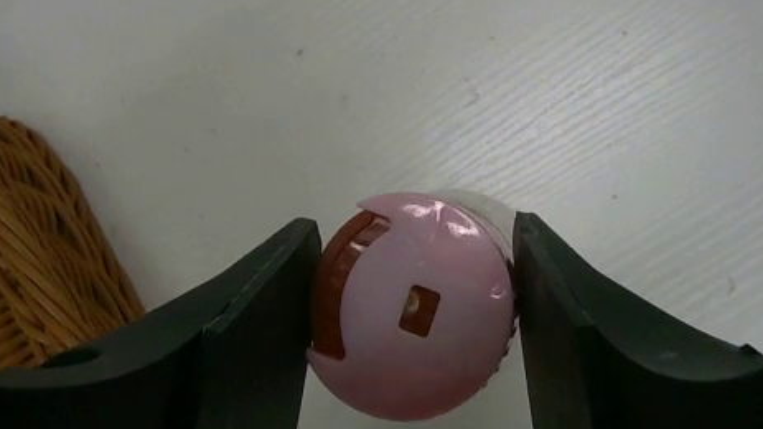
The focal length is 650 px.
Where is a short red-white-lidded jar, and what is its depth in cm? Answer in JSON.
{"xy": [414, 297], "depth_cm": 12.5}
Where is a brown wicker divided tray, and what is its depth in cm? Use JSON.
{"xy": [18, 281], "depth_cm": 19.8}
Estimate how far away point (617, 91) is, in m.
0.24
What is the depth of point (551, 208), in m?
0.24
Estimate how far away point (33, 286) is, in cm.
19.7
